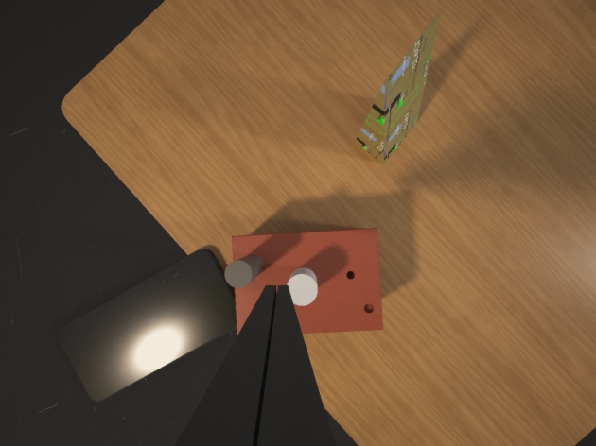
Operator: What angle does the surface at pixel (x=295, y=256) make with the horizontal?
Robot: 0 degrees
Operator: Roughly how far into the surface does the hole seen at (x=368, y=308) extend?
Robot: 0.3 cm
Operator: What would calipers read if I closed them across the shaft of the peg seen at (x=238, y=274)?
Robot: 1.6 cm
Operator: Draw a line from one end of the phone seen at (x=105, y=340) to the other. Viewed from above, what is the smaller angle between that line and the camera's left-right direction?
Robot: 29 degrees
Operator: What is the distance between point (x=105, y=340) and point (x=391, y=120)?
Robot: 29.7 cm
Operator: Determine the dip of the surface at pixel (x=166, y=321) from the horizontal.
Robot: 0 degrees
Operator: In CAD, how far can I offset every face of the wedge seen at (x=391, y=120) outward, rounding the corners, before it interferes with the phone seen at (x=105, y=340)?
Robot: 16.1 cm
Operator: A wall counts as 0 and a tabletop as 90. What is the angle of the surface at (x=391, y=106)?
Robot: 18 degrees
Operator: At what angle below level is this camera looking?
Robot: 87 degrees
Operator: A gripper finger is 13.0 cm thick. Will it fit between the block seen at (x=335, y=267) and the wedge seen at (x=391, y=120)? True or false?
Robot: false
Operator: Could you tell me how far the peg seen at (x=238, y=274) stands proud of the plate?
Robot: 3.6 cm
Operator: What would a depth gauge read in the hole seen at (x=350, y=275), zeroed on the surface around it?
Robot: 1.0 cm
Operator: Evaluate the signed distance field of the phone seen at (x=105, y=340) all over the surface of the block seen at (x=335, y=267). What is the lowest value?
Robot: 0.7 cm
